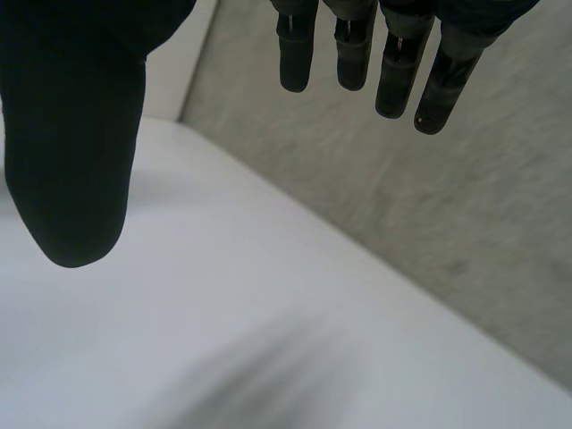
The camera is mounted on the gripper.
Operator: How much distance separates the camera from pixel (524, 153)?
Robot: Roughly 557 mm.
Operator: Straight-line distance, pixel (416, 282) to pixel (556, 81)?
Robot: Roughly 394 mm.
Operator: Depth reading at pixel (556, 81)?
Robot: Roughly 526 mm.
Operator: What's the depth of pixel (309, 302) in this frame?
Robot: Roughly 469 mm.
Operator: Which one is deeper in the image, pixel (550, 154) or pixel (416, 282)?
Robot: Pixel (416, 282).
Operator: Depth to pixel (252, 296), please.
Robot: Roughly 431 mm.
